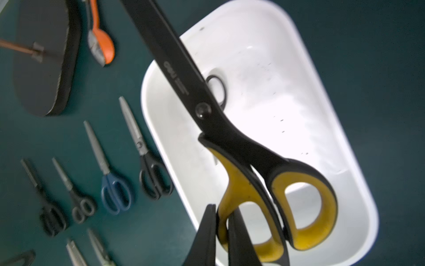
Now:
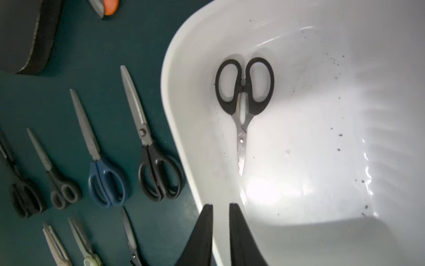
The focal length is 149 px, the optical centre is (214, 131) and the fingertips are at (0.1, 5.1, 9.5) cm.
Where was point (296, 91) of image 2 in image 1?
[244, 93]
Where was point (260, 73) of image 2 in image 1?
[216, 85]
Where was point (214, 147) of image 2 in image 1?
[191, 147]
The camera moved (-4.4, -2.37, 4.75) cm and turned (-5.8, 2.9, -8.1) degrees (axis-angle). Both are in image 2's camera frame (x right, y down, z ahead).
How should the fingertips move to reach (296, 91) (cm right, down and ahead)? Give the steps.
Match in image 1: (244, 93)
Lens distortion: small
Corrected for the turn = (244, 93) rotated by (5.8, -2.9, 8.1) degrees = (243, 81)
Disparity in x = 243 - 296 = -53 px
Pixels from centre = 243 - 214 = 29 px
Depth = (focal length * move right - pixels from centre * move ahead) / disparity = (149 * (-4.4) - 29 * 4.75) / (-53) = (-655.6 - 137.75) / (-53) = -793.35 / (-53) = 15.0 cm
Right of the camera ≈ 8.3 cm
Down from the camera ≈ -3.7 cm
Offset = (right, down, depth) - fingertips = (8.3, -3.7, 15.0) - (0.1, 5.1, 9.5) = (8.2, -8.8, 5.5) cm
Between the fingers? no
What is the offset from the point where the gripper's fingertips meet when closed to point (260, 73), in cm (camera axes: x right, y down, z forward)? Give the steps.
Match in image 1: (216, 85)
Lens distortion: small
Corrected for the turn = (216, 85) rotated by (5.8, -2.9, 8.1) degrees = (216, 68)
Disparity in x = 216 - 260 = -44 px
Pixels from centre = 216 - 214 = 2 px
Depth = (focal length * move right - pixels from centre * move ahead) / disparity = (149 * (-4.4) - 2 * 4.75) / (-44) = (-655.6 - 9.5) / (-44) = -665.1 / (-44) = 15.1 cm
Right of the camera ≈ 4.7 cm
Down from the camera ≈ -5.5 cm
Offset = (right, down, depth) - fingertips = (4.7, -5.5, 15.1) - (0.1, 5.1, 9.5) = (4.6, -10.6, 5.6) cm
Between the fingers? no
